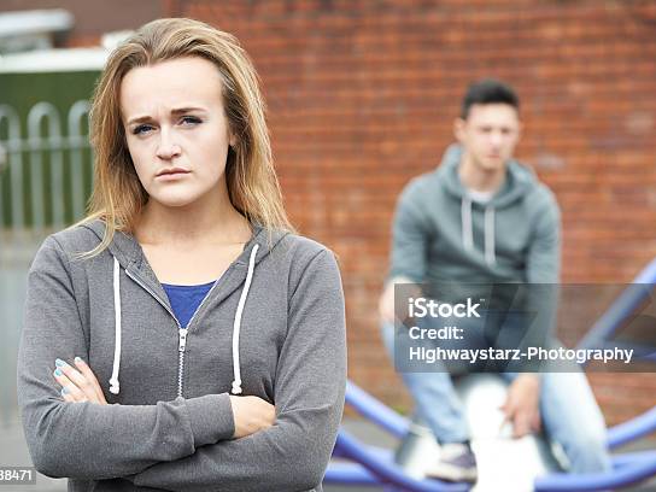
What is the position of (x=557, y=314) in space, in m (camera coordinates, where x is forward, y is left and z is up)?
(10.01, -0.88, -0.26)

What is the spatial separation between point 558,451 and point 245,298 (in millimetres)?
4787

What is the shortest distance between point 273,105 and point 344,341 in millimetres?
9458

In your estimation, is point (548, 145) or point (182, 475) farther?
point (548, 145)

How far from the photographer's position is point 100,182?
4.38 m

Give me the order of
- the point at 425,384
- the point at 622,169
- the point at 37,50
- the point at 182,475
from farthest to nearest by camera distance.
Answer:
the point at 37,50
the point at 622,169
the point at 425,384
the point at 182,475

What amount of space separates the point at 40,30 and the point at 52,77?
454mm

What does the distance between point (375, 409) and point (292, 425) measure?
226 inches

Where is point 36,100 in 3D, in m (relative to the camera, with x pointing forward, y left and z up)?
(24.50, 2.74, 1.37)

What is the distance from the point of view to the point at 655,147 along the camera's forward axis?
1281 centimetres

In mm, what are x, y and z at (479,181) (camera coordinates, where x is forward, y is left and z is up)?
(9492, -551, 235)

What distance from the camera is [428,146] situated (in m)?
13.4

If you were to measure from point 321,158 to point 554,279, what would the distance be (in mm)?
4891

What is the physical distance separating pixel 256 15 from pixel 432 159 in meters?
1.23

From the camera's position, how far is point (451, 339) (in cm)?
834

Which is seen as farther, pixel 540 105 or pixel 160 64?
pixel 540 105

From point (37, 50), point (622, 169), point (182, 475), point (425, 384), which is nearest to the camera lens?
point (182, 475)

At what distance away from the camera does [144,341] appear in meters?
4.02

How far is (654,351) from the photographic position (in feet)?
32.4

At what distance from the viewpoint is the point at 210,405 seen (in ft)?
13.2

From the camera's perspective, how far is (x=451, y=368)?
28.1 feet

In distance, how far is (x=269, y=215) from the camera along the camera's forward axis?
438cm

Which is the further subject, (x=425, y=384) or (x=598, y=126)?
(x=598, y=126)
